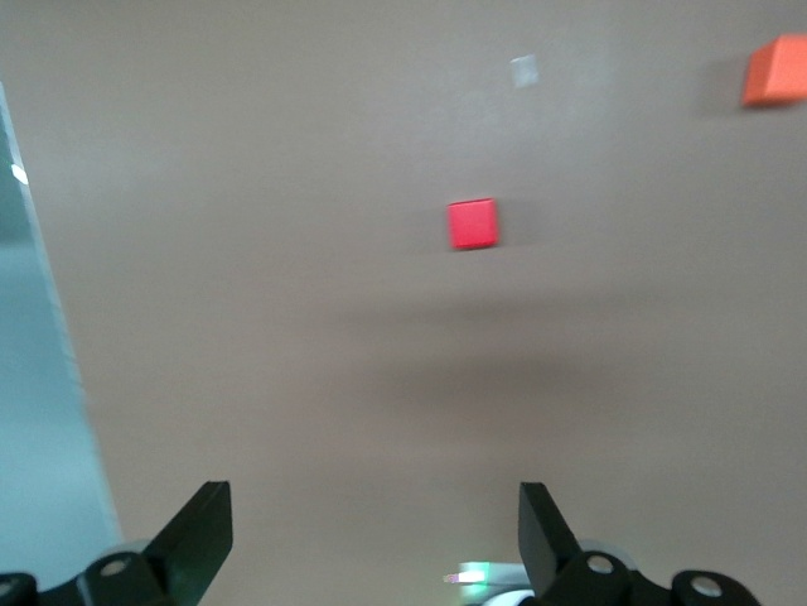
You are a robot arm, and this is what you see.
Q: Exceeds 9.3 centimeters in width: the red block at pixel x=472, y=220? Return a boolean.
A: false
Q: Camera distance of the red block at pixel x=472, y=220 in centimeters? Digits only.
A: 52.9
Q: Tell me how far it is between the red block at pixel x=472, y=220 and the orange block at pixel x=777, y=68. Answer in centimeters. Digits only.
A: 30.9
